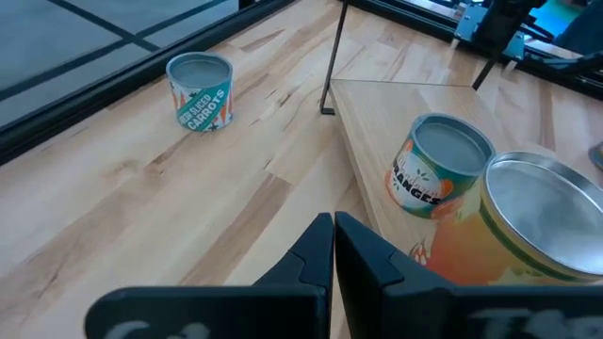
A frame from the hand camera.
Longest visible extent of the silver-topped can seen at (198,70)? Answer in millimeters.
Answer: Around 84mm
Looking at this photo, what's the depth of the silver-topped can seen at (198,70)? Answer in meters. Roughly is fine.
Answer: Around 0.32m
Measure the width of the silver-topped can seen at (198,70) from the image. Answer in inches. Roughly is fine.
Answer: Around 2in
